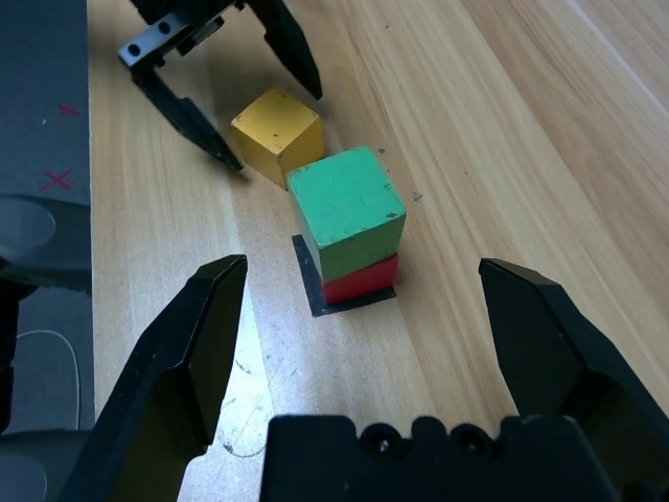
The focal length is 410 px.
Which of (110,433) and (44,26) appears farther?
(44,26)

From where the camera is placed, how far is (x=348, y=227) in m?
0.177

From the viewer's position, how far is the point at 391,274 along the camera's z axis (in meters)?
0.229

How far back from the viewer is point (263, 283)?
0.818 feet

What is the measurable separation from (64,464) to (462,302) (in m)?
0.333

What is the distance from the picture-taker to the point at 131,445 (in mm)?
65

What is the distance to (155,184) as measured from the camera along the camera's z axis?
11.20 inches

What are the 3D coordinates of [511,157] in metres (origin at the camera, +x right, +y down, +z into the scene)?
(0.125, -0.064, 0.279)

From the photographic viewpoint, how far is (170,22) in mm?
223

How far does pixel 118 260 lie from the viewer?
0.260 meters

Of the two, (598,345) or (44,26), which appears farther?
(44,26)

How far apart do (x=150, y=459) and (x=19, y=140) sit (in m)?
1.554

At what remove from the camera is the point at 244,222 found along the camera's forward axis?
0.268 metres

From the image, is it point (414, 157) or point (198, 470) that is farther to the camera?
point (414, 157)

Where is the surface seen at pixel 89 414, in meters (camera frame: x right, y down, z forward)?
(-0.534, 0.365, 0.910)

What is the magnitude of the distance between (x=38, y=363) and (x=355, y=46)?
1045 mm

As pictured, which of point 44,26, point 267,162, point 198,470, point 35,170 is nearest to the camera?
point 198,470

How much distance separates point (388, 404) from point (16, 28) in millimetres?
1983

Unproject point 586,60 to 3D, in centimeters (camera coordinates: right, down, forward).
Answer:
(19.6, -14.5, 30.9)

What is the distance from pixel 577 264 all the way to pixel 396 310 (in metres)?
0.111

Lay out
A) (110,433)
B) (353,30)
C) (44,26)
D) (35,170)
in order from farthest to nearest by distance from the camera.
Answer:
(44,26) → (35,170) → (353,30) → (110,433)

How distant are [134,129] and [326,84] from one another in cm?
15.0

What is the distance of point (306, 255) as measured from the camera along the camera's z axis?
256 millimetres
